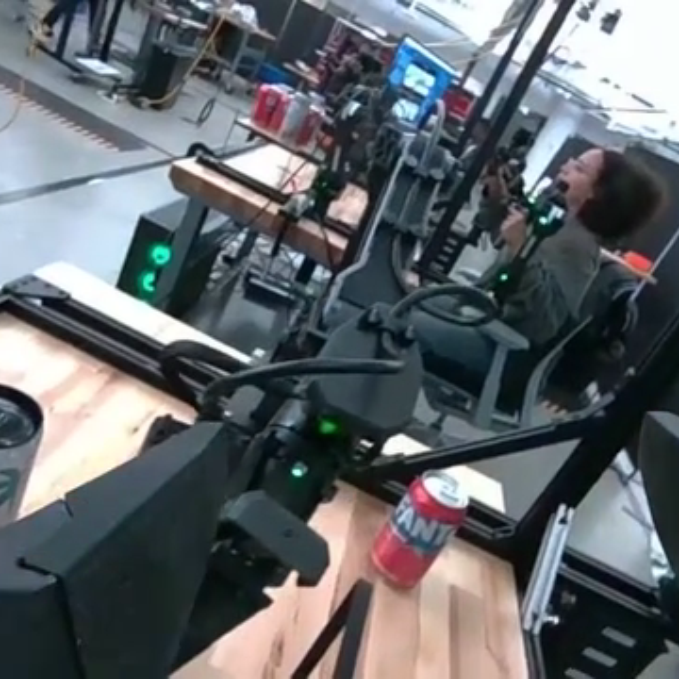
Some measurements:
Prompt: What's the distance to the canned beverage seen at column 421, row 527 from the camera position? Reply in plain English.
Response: In this image, the depth of the canned beverage seen at column 421, row 527 is roughly 61.8 centimetres.

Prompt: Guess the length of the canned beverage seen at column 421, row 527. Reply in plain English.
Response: In the real world, the longest dimension of the canned beverage seen at column 421, row 527 is about 12.8 centimetres.

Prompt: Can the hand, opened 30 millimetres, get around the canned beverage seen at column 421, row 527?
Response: No.

